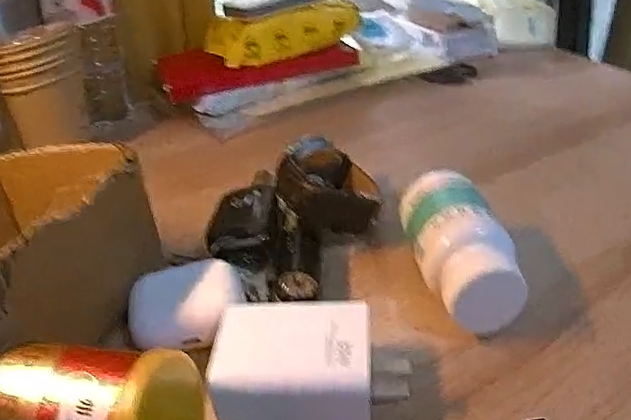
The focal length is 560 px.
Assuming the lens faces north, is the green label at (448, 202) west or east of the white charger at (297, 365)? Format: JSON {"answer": "east"}
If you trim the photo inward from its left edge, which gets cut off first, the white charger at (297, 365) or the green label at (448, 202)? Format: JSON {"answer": "the white charger"}
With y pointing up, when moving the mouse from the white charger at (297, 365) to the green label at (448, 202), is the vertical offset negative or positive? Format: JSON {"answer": "positive"}
